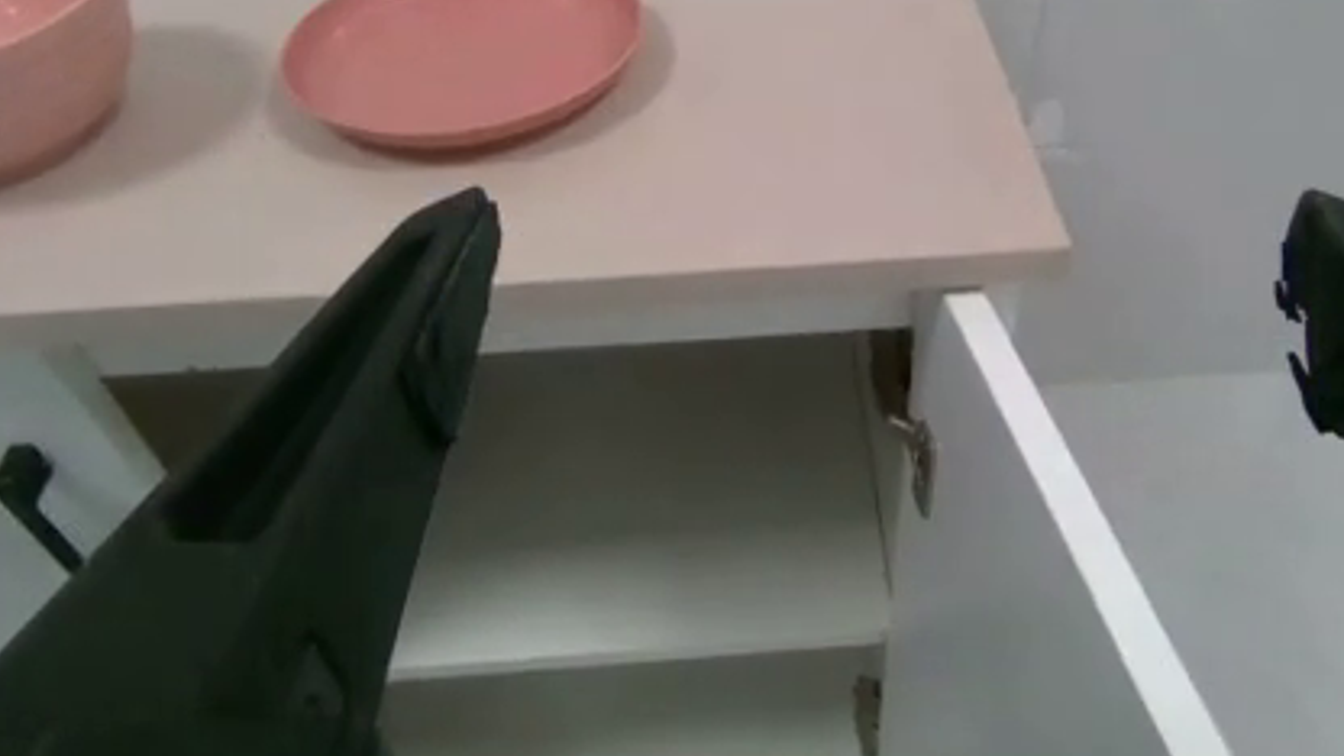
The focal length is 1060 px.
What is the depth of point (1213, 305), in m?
1.343
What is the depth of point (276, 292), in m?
0.394
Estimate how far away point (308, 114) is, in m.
0.480
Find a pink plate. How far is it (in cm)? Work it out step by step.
Location: (470, 43)
Edge pixels: (285, 50), (634, 50)
Size in the image = 634 - 285 = 349 px
Actual size: about 16.5 cm
Distance = focal length * actual size / size in the image = 1060 * 16.5 / 349 = 50.1 cm
